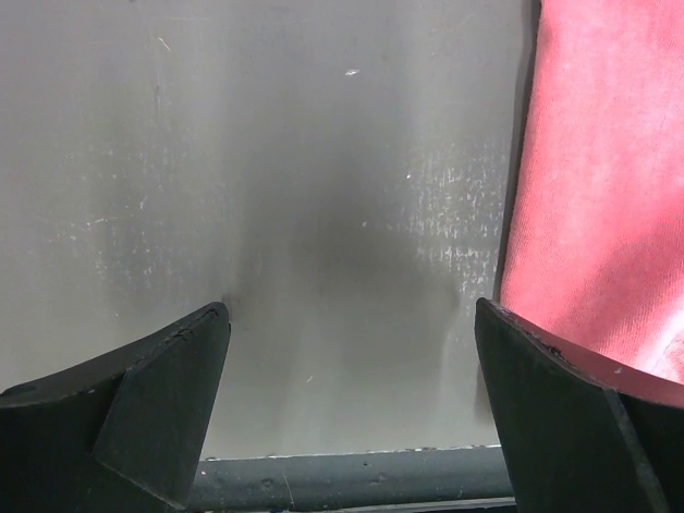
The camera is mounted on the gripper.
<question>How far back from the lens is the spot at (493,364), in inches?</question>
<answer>5.0 in</answer>
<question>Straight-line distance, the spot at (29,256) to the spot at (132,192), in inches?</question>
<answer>1.6 in</answer>
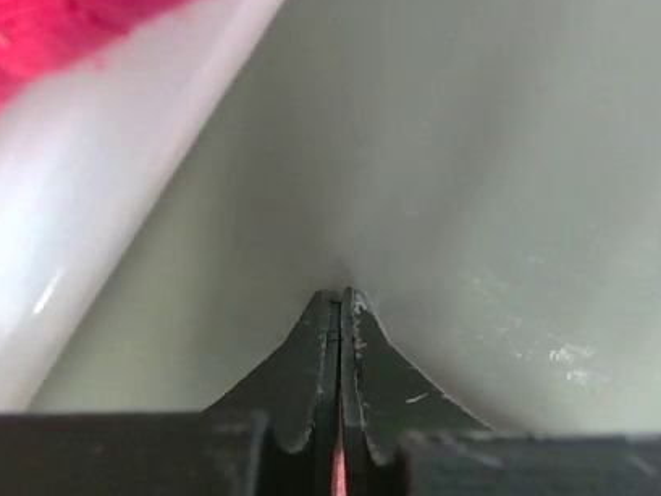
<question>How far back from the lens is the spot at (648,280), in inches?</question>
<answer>5.9 in</answer>
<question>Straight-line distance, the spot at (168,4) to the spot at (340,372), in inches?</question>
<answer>3.1 in</answer>
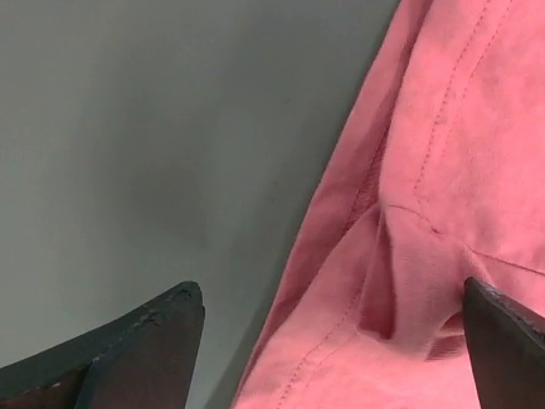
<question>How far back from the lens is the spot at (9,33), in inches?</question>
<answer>6.1 in</answer>
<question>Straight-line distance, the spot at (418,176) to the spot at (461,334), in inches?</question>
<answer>2.1 in</answer>
